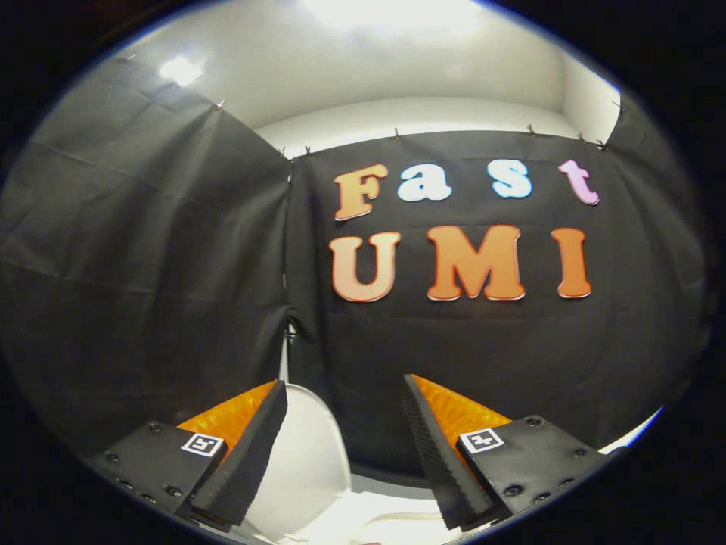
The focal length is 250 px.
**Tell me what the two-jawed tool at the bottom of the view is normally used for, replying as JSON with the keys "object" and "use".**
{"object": "gripper", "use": "grasping and holding objects"}

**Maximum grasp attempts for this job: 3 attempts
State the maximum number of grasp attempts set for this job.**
3 attempts

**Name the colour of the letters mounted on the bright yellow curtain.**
The curtain is black; the letters are orange, peach, blue-white and pink.

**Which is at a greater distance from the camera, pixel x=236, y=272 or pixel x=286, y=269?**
Pixel x=286, y=269.

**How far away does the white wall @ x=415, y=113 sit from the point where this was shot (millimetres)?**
1266 mm.

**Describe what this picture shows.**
A fisheye view looks past two gripper fingers toward black cloth hung on the walls, with colourful letters on it and a white curved object below.

